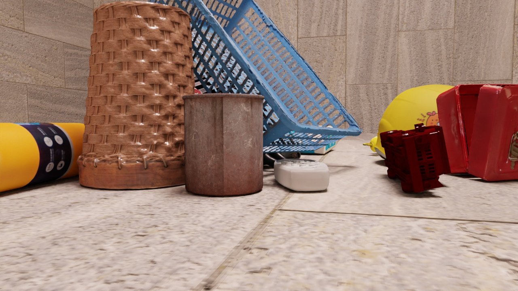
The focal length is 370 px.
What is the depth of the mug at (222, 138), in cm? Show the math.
Opposite edges: (222, 93), (222, 196)
Actual size ≈ 11.9 cm
Apparent size = 196 - 93 = 103 px
Distance from the camera = focal length * actual size / apparent size = 370 * 11.9 / 103 = 42.7 cm
